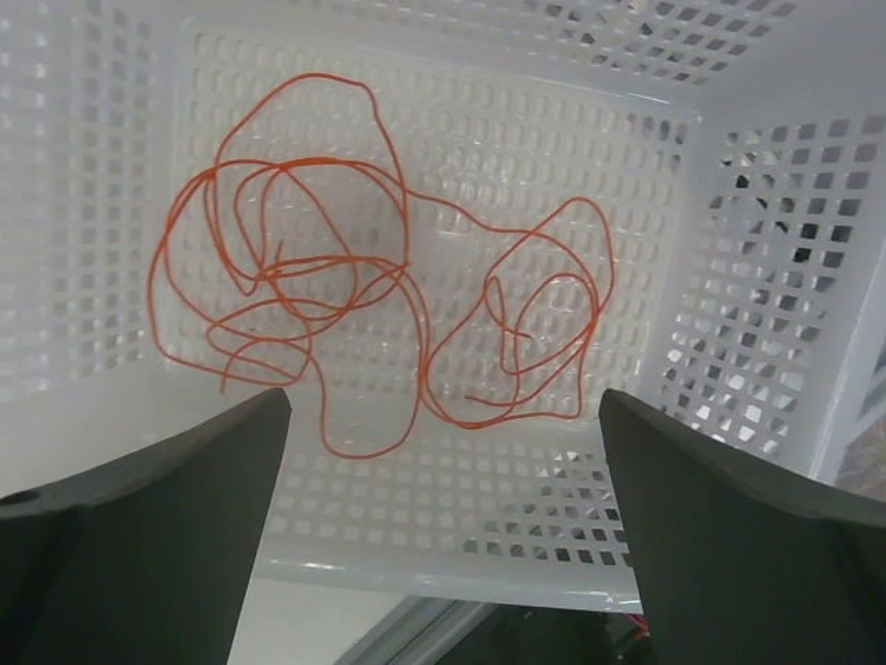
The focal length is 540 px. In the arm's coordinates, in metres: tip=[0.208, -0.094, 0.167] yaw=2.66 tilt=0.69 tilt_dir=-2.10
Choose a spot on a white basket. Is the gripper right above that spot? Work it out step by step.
White basket: at (721, 123)
Where the gripper would land: (433, 318)
Offset right in the picture: about 0.148 m
Offset up in the picture: about 0.100 m
Picture right, in the arm's axes = (cos(yaw), sin(yaw)) = (cos(2.66), sin(2.66)) = (-0.886, 0.463)
Picture up, in the arm's axes = (-sin(yaw), cos(yaw)) = (-0.463, -0.886)
Move = offset right * picture right + offset up * picture up = 0.148 * (-0.886, 0.463) + 0.100 * (-0.463, -0.886) = (-0.177, -0.020) m
Goal = tip + move = (0.208, -0.094) + (-0.177, -0.020) = (0.031, -0.114) m
Length of the move = sqrt((-0.177)^2 + (-0.020)^2) = 0.178 m
Lined up (within 0.02 m)? 0.178 >= 0.02, so no
